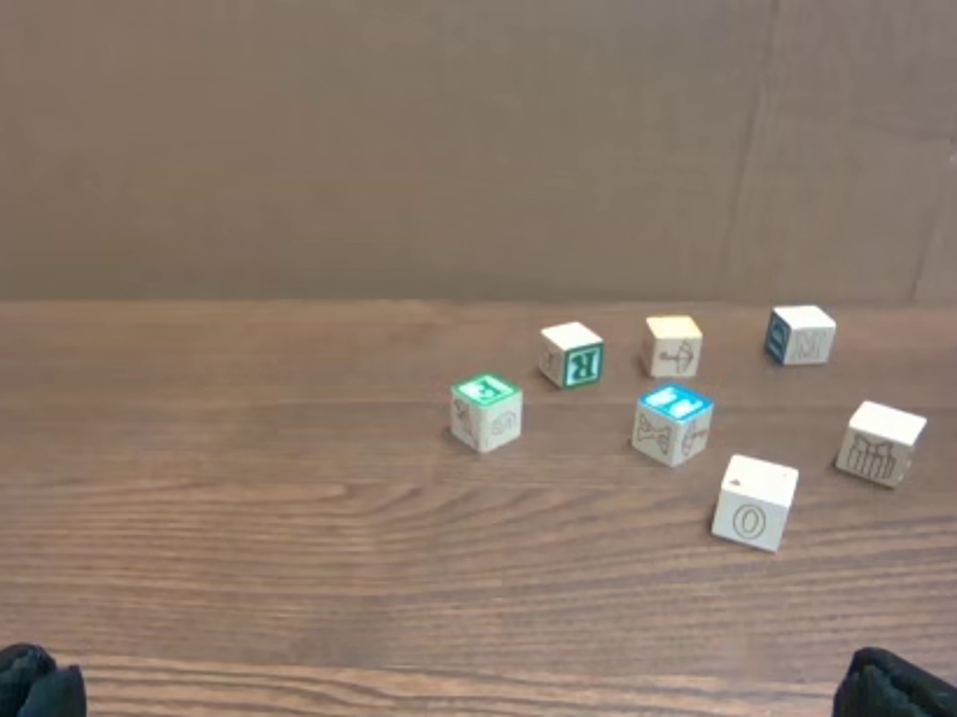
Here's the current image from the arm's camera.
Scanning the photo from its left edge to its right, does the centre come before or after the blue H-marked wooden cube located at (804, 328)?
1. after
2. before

2. before

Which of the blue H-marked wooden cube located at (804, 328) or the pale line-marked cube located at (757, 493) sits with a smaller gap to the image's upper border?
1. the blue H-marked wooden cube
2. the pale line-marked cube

1. the blue H-marked wooden cube

